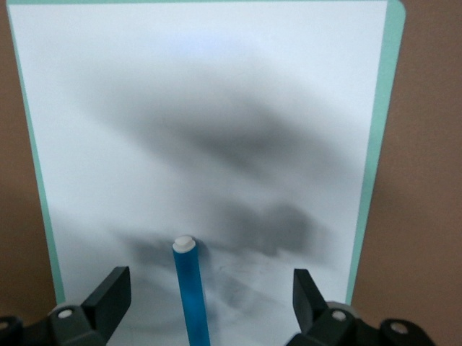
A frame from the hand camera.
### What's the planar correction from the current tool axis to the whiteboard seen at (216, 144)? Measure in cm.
Right 0.1 centimeters, up 7.6 centimeters

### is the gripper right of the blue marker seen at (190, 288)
Yes

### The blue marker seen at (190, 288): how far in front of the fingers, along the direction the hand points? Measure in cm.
2.1 centimeters

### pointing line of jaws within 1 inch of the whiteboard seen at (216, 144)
No

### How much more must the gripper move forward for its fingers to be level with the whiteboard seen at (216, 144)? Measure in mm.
20 millimeters

